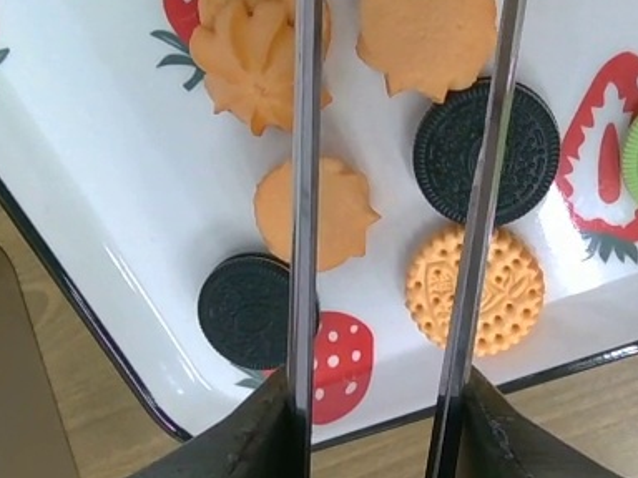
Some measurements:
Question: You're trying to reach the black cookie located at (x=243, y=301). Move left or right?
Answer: Left

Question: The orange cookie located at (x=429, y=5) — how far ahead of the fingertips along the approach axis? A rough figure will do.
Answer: About 10 cm

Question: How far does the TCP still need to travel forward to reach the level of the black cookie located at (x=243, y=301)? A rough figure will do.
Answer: About 7 cm

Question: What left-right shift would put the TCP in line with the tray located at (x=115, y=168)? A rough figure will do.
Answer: Left: 10 cm

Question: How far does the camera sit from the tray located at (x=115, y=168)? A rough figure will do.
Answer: About 24 cm

